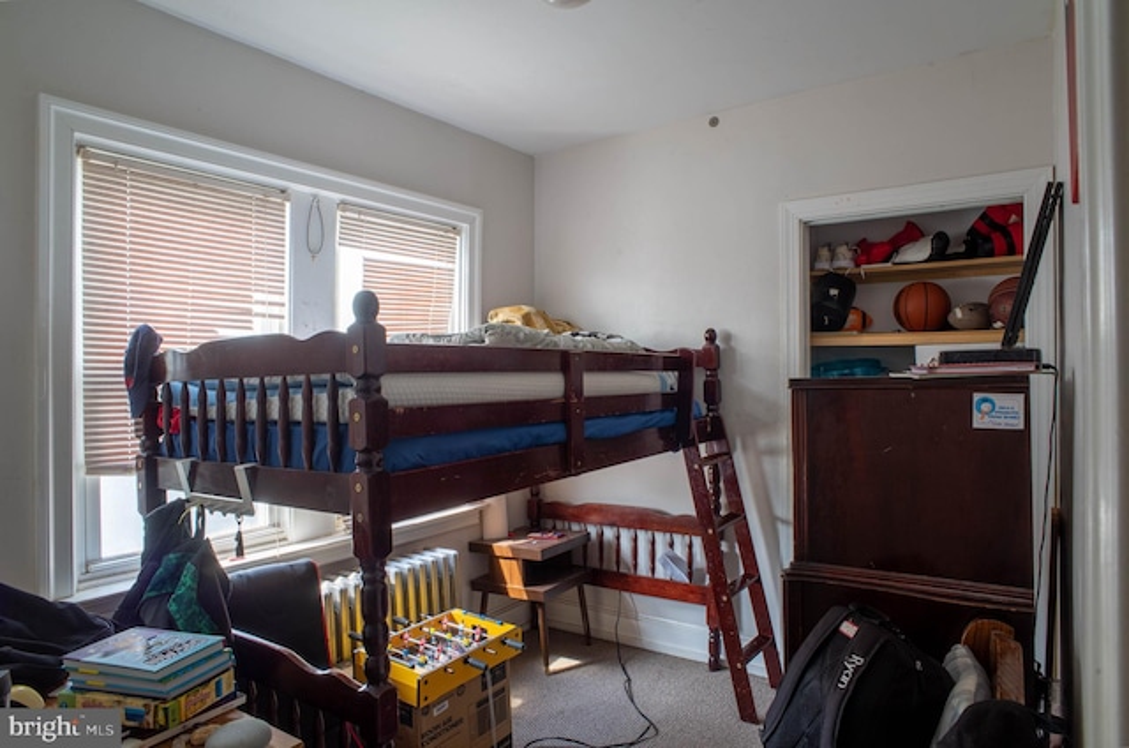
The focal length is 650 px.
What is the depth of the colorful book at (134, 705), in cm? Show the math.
Endpoints: (55, 705), (235, 687)
True size ≈ 37.2 cm
Apparent size = √((235 - 55)² + (705 - 687)²) = 181 px
Distance = focal length · true size / apparent size = 650 · 37.2 / 181 = 133.6 cm
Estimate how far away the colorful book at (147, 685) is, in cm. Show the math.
Endpoints: (69, 688), (233, 666)
True size ≈ 34.3 cm
Apparent size = √((233 - 69)² + (688 - 666)²) = 165 px
Distance = focal length · true size / apparent size = 650 · 34.3 / 165 = 135.1 cm
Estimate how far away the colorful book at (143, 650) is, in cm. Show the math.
Endpoints: (63, 663), (224, 640)
True size ≈ 34.9 cm
Apparent size = √((224 - 63)² + (663 - 640)²) = 163 px
Distance = focal length · true size / apparent size = 650 · 34.9 / 163 = 139.2 cm
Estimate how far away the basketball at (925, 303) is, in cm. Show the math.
Endpoints: (892, 306), (951, 306)
True size ≈ 26.9 cm
Apparent size = 951 - 892 = 59 px
Distance = focal length · true size / apparent size = 650 · 26.9 / 59 = 296.4 cm
